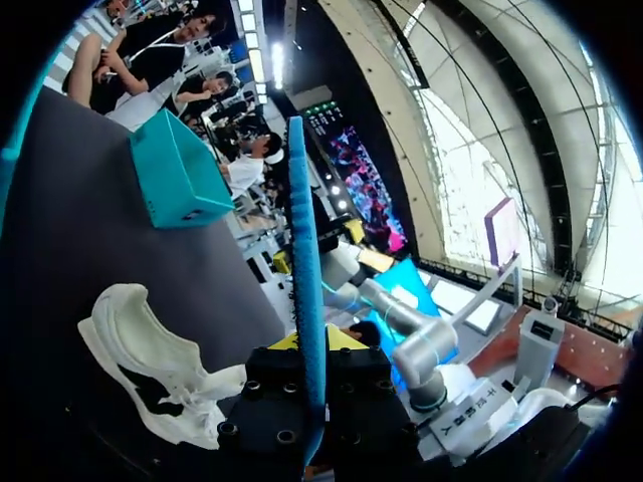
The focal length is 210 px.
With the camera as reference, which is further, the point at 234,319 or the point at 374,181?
the point at 374,181

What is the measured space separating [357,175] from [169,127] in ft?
20.017

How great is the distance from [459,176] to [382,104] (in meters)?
2.777

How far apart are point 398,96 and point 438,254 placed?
4803 millimetres

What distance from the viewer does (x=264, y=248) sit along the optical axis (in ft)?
7.567

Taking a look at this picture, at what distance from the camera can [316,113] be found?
18.390 feet

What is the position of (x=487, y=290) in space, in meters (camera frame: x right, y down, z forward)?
(1.941, 0.516, 1.842)

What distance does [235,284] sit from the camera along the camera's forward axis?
0.772 m

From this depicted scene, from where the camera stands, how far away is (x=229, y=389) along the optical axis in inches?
7.08

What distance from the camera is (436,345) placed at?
447mm

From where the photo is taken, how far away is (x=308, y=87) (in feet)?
17.504

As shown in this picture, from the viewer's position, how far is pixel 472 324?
2.424 m

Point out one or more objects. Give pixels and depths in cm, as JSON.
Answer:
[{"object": "insole", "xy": [303, 252], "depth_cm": 6.5}]

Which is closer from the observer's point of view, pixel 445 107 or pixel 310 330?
pixel 310 330

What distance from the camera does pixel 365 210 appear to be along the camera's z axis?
6193 millimetres

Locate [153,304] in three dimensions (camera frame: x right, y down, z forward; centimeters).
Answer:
(-30.9, 11.0, 29.5)

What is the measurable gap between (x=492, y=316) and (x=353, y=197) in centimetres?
489.3

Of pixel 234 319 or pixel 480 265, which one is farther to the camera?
pixel 480 265
